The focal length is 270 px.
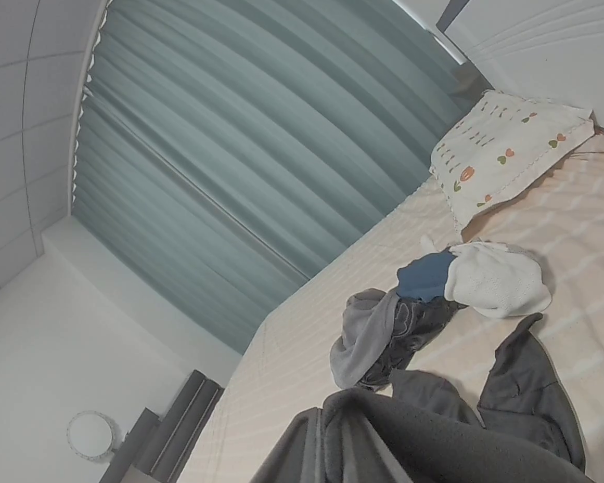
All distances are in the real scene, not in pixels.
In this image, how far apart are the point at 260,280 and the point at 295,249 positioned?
1.617ft

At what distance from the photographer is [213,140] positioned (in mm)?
1785

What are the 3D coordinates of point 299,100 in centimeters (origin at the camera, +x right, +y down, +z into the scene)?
(-2.3, -82.4, 149.4)

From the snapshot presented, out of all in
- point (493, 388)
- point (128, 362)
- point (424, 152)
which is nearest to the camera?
point (493, 388)

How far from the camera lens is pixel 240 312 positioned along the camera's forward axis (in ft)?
8.73

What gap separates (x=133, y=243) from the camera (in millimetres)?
2646

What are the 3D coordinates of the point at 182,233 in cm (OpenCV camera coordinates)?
(-107.4, -8.7, 233.5)

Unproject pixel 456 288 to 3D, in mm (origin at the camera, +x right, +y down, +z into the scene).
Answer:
(252, 73, 395)

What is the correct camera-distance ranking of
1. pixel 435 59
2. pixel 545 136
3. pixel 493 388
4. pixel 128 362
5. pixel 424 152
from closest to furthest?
pixel 493 388 → pixel 545 136 → pixel 435 59 → pixel 424 152 → pixel 128 362

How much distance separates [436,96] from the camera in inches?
49.57

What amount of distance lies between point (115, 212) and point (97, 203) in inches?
11.67

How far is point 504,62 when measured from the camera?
1.949ft

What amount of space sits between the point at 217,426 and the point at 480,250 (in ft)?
4.57

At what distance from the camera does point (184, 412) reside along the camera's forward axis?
236.6 cm

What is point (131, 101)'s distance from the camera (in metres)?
1.80

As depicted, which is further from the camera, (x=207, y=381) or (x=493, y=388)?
(x=207, y=381)

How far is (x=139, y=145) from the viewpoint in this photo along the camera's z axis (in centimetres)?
198.9

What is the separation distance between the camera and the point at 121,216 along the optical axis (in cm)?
249.5

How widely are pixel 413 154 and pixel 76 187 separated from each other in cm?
336.6

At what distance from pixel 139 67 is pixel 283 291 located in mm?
2106

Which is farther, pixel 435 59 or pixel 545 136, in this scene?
pixel 435 59

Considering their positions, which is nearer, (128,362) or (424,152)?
(424,152)

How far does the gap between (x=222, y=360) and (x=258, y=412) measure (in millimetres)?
2294
